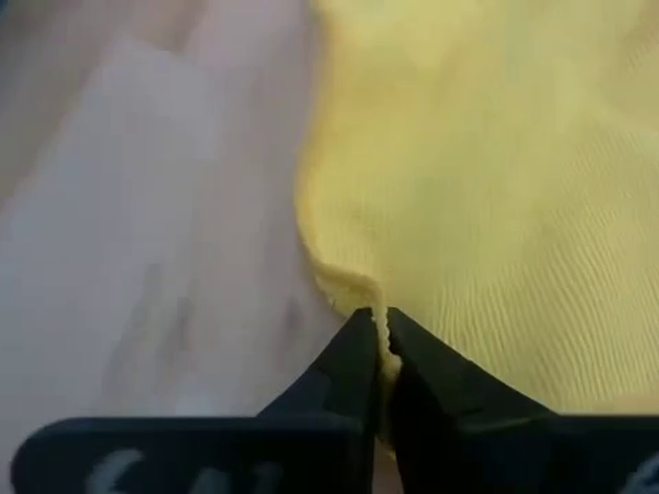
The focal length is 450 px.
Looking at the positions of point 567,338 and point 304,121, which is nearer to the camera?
point 567,338

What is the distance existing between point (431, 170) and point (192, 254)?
70 millimetres

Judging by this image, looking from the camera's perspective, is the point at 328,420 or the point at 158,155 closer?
the point at 328,420

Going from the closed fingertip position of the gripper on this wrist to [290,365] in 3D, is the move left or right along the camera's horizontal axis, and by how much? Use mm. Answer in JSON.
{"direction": "left", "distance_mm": 20}

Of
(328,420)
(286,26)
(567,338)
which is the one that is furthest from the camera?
(286,26)

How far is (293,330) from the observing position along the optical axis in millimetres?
108

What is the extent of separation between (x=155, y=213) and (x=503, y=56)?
12.1 centimetres

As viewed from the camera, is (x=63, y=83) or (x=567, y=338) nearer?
(x=567, y=338)

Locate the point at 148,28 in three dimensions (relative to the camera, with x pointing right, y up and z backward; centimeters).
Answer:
(-5.9, 7.1, -14.4)

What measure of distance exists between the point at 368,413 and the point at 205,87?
11.2 cm

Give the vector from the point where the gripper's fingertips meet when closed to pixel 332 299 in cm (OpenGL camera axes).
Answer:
(-1.0, 0.7, -0.2)

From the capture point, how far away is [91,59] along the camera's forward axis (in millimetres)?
137

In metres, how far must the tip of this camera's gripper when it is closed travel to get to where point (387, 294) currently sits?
0.010

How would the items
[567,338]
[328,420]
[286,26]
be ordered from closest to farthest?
[328,420], [567,338], [286,26]

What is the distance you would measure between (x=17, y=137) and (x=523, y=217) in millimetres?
143

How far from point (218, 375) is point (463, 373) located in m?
0.057

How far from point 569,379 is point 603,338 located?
0.015 metres

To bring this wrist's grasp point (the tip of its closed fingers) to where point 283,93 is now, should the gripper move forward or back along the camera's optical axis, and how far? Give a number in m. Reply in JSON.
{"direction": "forward", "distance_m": 0.029}

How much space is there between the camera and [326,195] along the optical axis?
12.3 cm

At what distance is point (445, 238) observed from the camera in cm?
12.0

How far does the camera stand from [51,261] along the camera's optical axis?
4.30 inches

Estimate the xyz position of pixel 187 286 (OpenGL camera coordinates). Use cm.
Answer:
(-3.5, -1.0, -11.0)

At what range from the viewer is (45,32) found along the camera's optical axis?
0.458 feet

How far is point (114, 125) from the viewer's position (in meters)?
0.128

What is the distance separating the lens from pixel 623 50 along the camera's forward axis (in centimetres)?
15.5

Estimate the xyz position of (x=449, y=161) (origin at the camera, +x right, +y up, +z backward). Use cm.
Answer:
(3.5, 2.5, -13.0)

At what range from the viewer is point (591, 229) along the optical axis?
0.406 ft
